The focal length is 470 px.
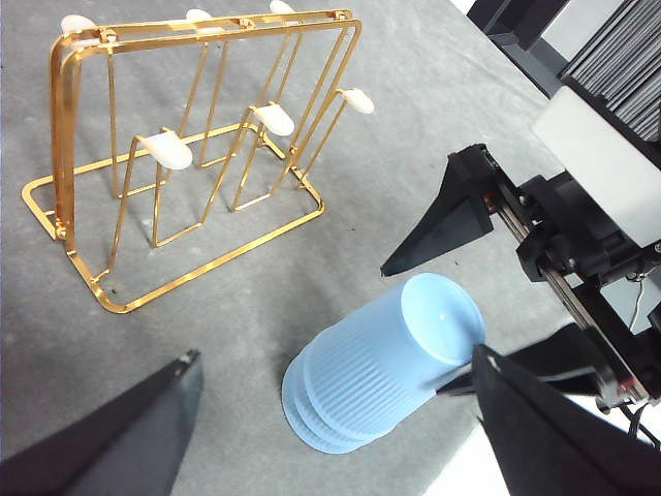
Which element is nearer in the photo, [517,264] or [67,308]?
[67,308]

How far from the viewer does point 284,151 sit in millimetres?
508

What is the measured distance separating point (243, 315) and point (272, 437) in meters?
0.096

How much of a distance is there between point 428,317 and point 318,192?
268 millimetres

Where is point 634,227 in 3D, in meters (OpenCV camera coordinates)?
(0.129, -0.009, 0.205)

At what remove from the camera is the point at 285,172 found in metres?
0.456

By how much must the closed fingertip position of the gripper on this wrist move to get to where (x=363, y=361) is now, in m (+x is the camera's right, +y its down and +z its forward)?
(0.014, 0.036, 0.152)

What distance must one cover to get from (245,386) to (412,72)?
0.561 meters

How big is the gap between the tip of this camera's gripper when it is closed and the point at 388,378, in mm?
152

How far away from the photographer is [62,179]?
0.292m

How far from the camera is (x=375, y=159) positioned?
0.569 metres

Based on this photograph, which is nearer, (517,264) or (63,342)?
(63,342)

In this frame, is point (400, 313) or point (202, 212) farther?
point (202, 212)

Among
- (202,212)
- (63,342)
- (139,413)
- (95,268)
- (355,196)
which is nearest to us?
(139,413)

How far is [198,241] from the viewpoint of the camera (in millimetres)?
401

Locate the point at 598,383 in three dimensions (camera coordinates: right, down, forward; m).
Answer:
(0.129, 0.067, 0.233)

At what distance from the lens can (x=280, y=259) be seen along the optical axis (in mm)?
426

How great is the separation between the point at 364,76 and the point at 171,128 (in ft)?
1.019

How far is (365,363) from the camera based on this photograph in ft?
0.899

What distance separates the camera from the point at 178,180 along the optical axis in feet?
1.395

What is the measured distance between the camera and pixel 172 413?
0.103m

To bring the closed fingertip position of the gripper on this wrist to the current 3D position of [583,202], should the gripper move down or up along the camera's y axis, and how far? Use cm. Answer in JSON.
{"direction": "up", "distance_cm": 5.4}

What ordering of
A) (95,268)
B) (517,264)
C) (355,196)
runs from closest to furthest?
1. (95,268)
2. (355,196)
3. (517,264)

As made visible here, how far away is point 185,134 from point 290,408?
279 millimetres

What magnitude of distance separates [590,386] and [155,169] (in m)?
0.371

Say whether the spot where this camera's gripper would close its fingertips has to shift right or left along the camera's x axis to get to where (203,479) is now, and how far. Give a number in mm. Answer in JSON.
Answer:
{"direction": "left", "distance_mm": 88}

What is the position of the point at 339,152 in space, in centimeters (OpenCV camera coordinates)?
(0.1, -11.2, 54.7)
